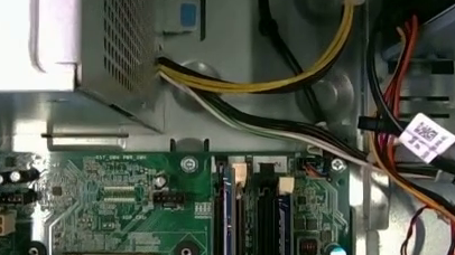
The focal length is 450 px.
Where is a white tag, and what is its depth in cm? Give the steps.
Pixel: (425, 138)
Endpoints: (409, 125), (444, 151)
Apparent size = sqrt((444 - 409)^2 + (151 - 125)^2) = 44 px
True size ≈ 1.3 cm
Depth = focal length * true size / apparent size = 450 * 1.3 / 44 = 13.3 cm
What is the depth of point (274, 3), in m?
0.229
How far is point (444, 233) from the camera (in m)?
0.232
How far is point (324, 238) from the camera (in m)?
0.214
